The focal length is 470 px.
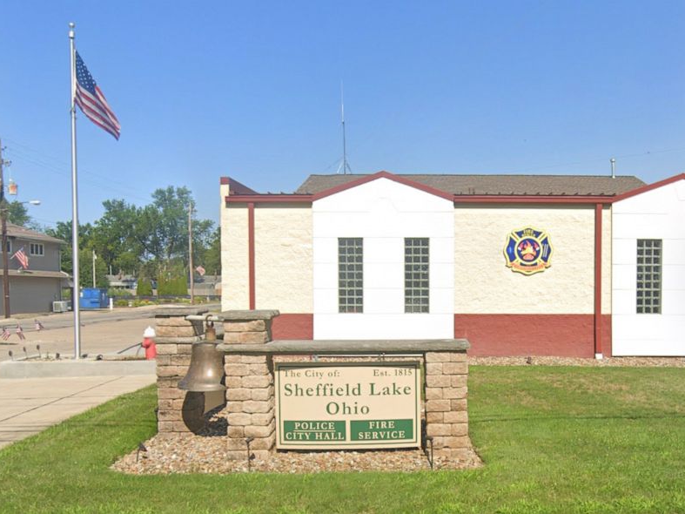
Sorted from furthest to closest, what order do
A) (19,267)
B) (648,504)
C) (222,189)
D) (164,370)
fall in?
(19,267) → (222,189) → (164,370) → (648,504)

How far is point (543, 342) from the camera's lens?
50.9ft

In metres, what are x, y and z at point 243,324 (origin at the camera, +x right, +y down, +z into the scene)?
(-1.40, 0.96, 6.85)

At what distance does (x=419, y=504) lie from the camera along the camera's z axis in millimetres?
4982

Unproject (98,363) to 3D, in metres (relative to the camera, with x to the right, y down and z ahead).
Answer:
(-6.74, 2.96, 13.63)

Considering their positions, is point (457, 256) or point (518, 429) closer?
point (518, 429)

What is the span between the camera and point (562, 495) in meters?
5.04

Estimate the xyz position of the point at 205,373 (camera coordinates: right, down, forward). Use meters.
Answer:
(-1.90, 1.63, 6.78)

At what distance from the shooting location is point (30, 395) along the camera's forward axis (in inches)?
450

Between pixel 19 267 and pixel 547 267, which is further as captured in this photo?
pixel 19 267

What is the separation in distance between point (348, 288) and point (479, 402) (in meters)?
7.12

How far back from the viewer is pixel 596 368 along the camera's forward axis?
1342 centimetres

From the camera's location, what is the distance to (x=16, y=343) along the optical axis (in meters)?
22.0

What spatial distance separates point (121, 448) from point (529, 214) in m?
13.5

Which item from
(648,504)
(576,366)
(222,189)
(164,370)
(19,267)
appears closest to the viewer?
(648,504)

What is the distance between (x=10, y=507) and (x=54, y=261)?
4893 centimetres

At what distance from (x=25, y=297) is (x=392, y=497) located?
4665 cm

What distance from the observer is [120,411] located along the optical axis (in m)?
9.48

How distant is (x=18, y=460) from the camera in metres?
6.84

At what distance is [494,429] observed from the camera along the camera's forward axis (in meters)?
7.59

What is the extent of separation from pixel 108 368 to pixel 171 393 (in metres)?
6.80

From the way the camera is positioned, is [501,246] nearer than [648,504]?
No

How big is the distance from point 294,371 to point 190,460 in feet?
6.20
